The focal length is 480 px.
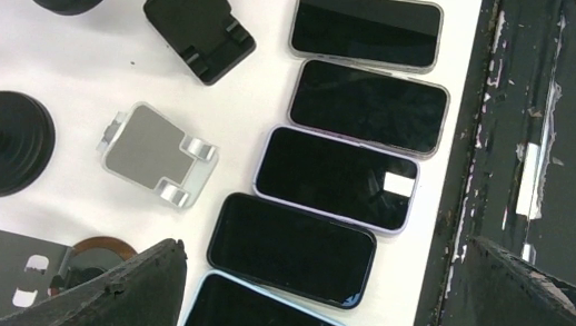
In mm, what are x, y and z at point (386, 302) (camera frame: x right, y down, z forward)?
(90, 126, 425)

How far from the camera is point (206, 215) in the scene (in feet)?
1.557

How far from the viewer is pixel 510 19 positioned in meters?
0.474

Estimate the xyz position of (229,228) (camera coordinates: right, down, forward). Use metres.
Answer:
(-0.054, 0.062, 0.458)

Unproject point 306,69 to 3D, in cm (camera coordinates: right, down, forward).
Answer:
(1.9, -9.3, 48.6)

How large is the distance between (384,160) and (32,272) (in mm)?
314

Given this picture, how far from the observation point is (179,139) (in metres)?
0.452

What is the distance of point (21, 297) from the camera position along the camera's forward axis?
15.68 inches

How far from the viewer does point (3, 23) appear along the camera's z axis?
57.1 centimetres

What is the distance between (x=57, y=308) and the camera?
9.3 cm

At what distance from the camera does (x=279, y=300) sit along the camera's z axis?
16.98 inches

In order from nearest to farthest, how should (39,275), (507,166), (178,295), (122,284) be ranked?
(122,284)
(178,295)
(39,275)
(507,166)

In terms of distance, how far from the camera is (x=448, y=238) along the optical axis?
0.431 m

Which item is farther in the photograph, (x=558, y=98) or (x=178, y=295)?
(x=558, y=98)

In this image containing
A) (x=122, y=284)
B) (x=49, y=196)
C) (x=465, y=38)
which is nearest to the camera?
(x=122, y=284)

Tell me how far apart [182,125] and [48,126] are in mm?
141

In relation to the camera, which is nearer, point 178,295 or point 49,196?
point 178,295

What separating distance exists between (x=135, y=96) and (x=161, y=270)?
423 millimetres

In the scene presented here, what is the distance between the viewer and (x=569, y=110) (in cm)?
43.9

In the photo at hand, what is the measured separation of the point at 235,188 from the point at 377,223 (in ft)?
0.468

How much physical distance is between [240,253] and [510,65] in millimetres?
320

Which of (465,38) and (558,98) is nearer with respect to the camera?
(558,98)

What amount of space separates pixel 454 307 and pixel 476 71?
23.0 centimetres
